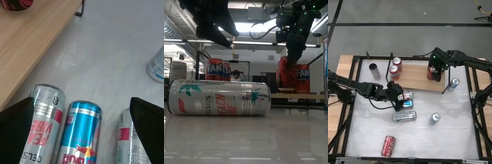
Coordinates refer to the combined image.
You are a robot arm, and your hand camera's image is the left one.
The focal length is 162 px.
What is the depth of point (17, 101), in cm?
28.0
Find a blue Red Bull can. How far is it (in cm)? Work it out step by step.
Location: (80, 134)
Edge pixels: (63, 131), (99, 136)
Size in the image = sqrt((99 - 63)^2 + (136 - 131)^2) = 36 px
Physical size: about 4.9 cm
Distance = focal length * physical size / size in the image = 162 * 4.9 / 36 = 22.1 cm
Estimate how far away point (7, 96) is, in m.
0.23
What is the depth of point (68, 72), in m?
0.31
